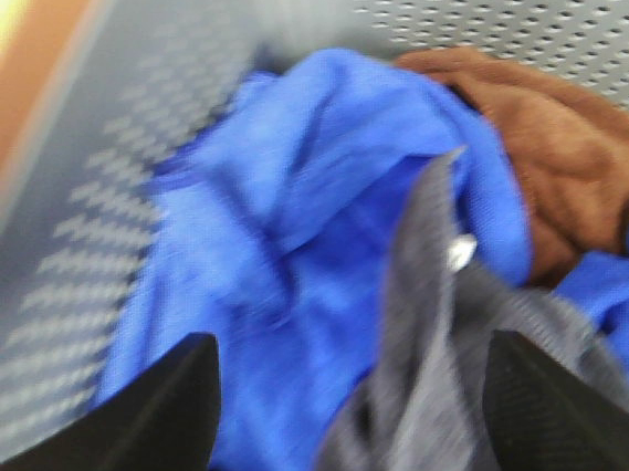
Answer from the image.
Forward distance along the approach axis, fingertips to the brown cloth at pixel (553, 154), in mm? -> The brown cloth at pixel (553, 154): 147 mm.
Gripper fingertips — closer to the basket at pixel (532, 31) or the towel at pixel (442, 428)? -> The nearer one: the towel.
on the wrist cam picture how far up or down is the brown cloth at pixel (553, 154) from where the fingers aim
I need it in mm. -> That's 14 mm up, gripper frame.
